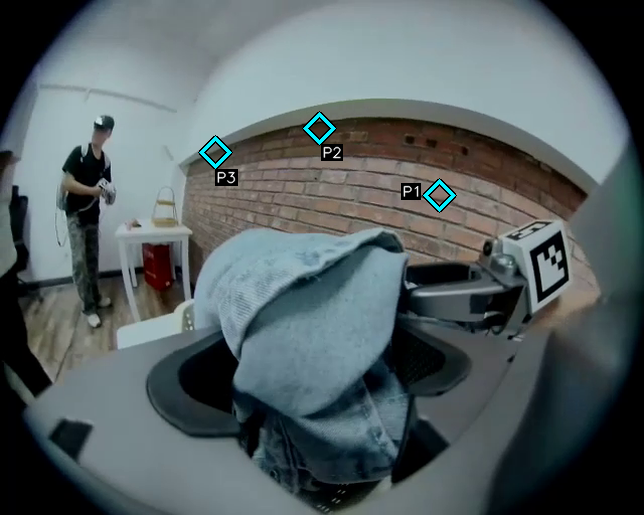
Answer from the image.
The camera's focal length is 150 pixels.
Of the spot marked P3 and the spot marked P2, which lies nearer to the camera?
The spot marked P2.
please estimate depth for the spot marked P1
0.392 m.
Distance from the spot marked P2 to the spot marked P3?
1.071 m.
